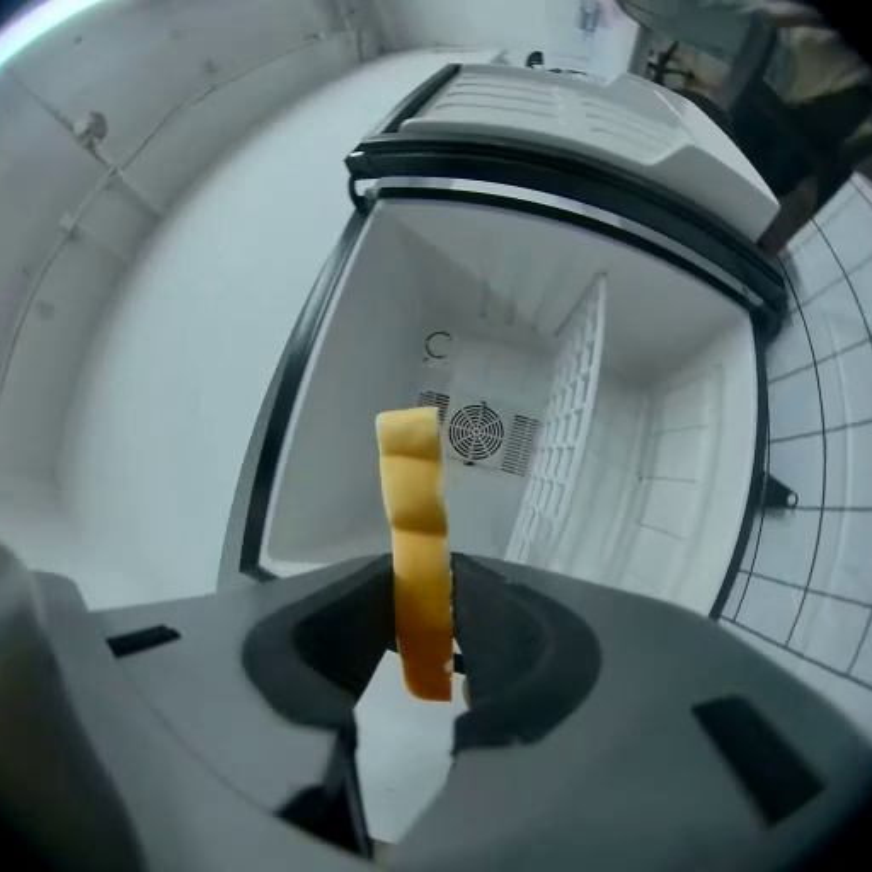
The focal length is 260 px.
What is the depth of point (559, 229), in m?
0.173
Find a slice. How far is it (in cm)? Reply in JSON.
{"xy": [419, 564], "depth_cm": 9.6}
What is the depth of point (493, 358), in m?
0.390
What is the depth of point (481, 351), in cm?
39.2
